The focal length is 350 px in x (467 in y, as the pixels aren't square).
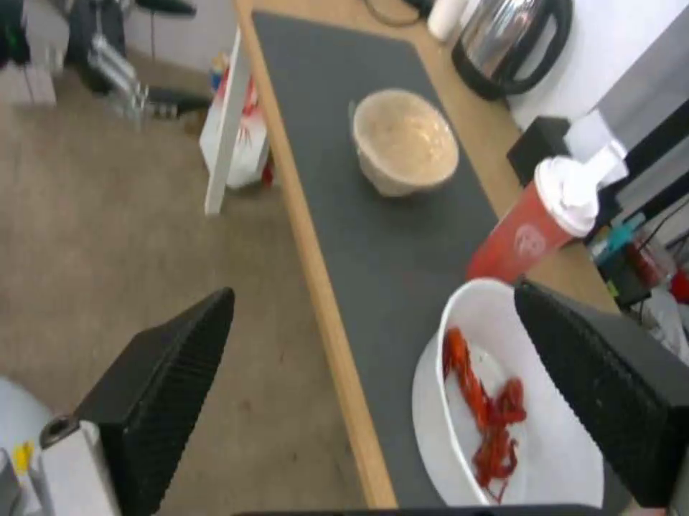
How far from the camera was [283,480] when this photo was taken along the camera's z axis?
1.044 metres

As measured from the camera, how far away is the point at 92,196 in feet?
3.764

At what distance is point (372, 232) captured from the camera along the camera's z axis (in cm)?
53.9

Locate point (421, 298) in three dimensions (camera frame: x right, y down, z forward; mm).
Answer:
(114, 44, 527)

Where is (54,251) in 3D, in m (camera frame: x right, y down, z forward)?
(-0.882, -0.019, 1.045)

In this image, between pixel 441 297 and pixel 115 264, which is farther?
pixel 115 264

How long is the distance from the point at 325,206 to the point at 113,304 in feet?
2.864

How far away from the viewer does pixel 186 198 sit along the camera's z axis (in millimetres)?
1274

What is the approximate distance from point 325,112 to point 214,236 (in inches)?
31.34

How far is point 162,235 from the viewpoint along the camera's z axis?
1.189 m

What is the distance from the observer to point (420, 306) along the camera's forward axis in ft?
1.707

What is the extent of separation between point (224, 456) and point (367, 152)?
84.0 cm

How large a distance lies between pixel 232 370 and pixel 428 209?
781 mm

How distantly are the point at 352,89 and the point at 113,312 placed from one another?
34.88 inches

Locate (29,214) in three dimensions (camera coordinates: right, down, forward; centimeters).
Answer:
(-96.8, -10.3, 105.6)

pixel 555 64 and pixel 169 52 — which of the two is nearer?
pixel 555 64

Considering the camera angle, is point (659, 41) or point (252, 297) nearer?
point (659, 41)

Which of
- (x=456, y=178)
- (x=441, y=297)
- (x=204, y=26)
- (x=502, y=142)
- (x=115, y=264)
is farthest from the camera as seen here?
(x=204, y=26)

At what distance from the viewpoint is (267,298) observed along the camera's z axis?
1242mm

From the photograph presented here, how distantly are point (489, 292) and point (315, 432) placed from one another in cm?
82.7

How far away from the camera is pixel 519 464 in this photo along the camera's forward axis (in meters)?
0.463

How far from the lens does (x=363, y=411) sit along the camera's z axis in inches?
16.46

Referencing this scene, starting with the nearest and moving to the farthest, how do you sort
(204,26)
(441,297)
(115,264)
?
(441,297), (115,264), (204,26)
